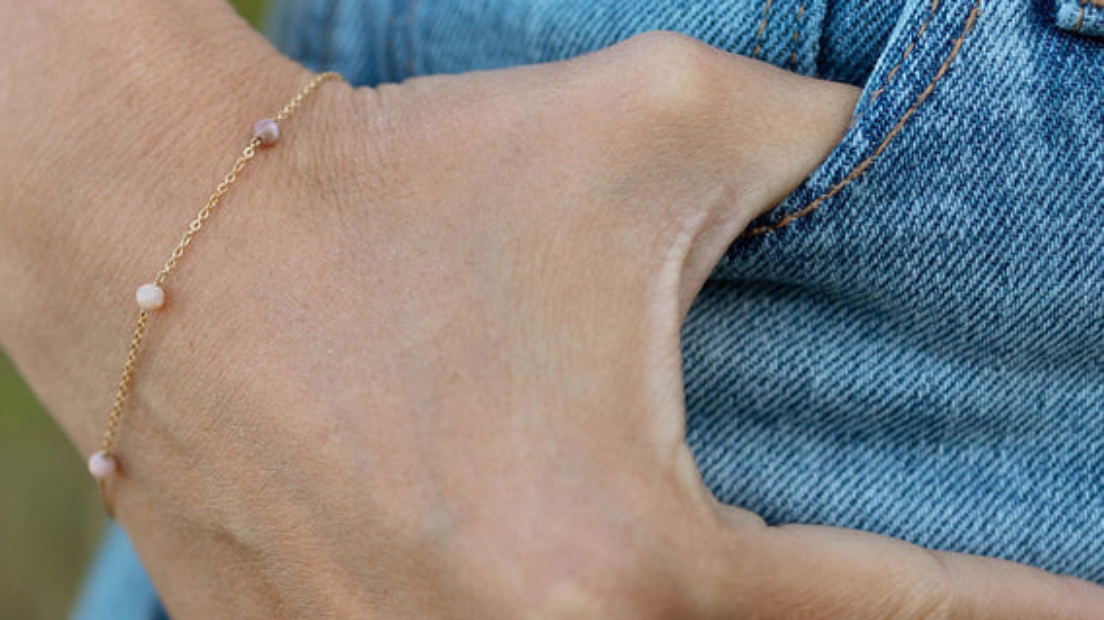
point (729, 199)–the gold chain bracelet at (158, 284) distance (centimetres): 7.1
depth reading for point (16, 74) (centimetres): 31.3
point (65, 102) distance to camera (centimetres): 31.0
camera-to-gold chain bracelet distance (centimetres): 29.9
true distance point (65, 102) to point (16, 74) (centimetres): 0.8
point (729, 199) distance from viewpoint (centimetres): 28.3
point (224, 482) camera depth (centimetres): 29.8
